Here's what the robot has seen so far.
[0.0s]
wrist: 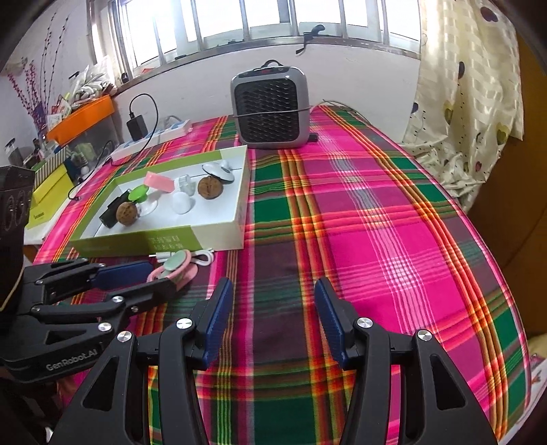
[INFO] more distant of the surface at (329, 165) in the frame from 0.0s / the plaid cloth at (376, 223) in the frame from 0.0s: the surface at (329, 165) in the frame from 0.0s
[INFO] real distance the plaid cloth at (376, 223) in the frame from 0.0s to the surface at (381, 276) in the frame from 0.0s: 2.4 inches
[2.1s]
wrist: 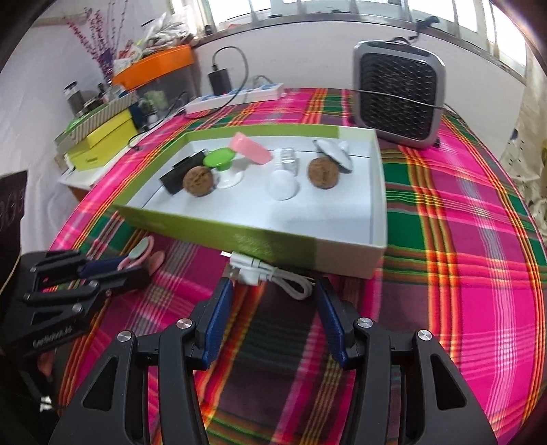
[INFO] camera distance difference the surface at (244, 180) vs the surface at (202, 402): 4.7 inches
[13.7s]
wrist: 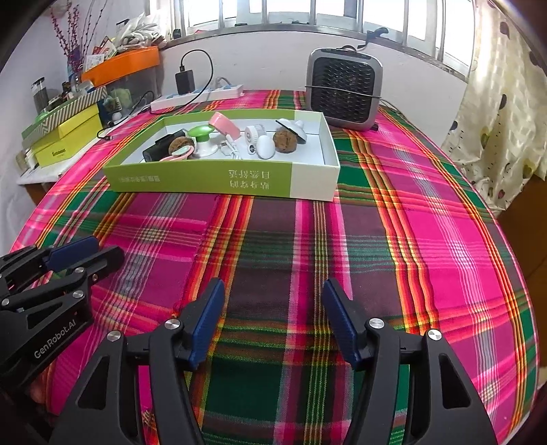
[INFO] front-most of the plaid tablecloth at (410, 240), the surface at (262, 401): the surface at (262, 401)
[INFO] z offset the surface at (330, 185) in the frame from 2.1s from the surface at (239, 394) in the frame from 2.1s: 3.1 inches
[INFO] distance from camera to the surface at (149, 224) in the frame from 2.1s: 6.6 inches
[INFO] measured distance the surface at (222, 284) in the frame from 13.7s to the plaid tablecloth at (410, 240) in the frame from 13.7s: 5.9 inches
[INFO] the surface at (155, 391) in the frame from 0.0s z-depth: 4.0 inches
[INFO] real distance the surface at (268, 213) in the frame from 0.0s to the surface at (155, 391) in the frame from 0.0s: 7.6 inches
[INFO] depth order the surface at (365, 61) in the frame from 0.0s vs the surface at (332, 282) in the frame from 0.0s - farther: the surface at (365, 61) in the frame from 0.0s
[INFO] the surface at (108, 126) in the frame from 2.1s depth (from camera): 14.3 inches
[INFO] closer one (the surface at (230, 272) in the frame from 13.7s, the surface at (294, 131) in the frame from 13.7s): the surface at (230, 272) in the frame from 13.7s
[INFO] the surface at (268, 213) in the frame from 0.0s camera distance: 8.5 inches
